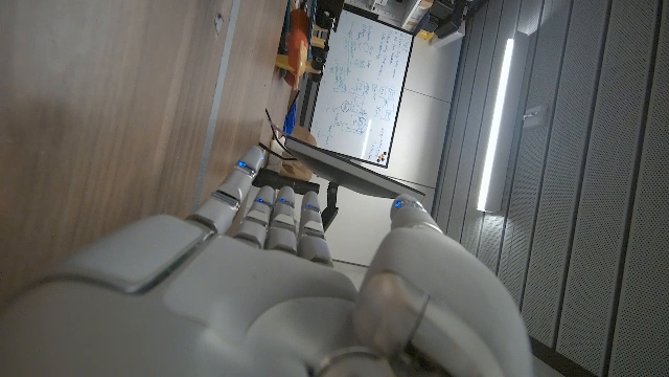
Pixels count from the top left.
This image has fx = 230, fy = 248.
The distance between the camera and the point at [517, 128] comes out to 5.4 feet.
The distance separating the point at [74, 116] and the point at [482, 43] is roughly 9.5 feet.
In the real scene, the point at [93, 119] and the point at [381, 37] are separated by 8.0 feet, point to point.
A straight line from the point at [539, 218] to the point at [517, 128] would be 2.1 feet long.
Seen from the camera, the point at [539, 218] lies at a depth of 4.6 feet.
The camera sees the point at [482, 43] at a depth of 7.2 feet.
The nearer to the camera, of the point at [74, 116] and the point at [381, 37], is the point at [74, 116].
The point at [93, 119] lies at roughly 0.4 feet from the camera.
